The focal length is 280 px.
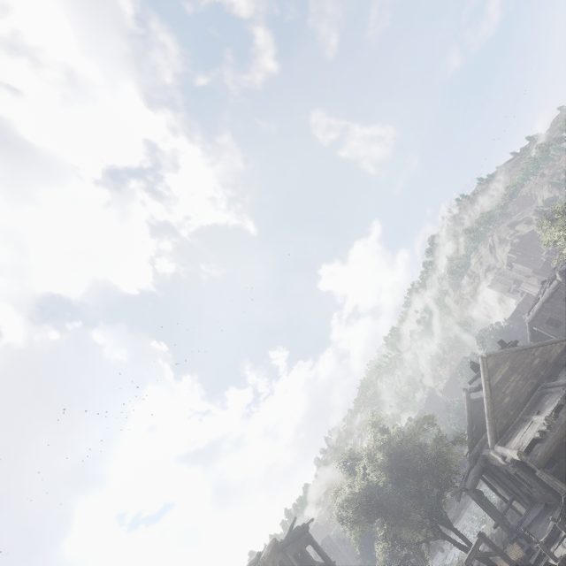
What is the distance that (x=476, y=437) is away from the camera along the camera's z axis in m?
22.8

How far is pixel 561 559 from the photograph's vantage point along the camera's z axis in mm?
11031

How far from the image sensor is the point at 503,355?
17.6 meters

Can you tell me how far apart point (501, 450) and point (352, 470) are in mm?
16391

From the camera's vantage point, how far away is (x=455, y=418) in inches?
2377

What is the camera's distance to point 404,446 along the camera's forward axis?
25031 mm

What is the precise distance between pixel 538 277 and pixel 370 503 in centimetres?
6700

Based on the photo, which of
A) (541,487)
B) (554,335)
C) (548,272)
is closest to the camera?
(541,487)

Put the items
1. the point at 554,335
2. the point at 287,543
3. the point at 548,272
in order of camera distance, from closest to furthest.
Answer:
the point at 287,543 → the point at 554,335 → the point at 548,272

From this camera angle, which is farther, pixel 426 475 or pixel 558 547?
pixel 426 475

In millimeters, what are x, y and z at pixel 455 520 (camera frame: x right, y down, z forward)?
(27769, 38335, 45688)

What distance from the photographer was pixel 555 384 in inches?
585

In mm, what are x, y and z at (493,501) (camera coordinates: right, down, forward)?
(30884, 32049, 41438)

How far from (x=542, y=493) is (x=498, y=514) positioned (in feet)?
15.3

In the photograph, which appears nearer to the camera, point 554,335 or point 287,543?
point 287,543

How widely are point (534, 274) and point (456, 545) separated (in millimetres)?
62659

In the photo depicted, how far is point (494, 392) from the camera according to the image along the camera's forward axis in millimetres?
16859

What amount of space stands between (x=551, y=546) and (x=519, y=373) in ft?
26.0

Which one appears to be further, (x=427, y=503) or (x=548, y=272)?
(x=548, y=272)

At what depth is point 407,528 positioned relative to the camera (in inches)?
809

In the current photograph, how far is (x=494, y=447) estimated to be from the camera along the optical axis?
15.5 meters

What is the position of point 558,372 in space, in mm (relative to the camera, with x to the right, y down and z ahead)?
(15636, 5095, 16062)

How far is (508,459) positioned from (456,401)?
5430cm
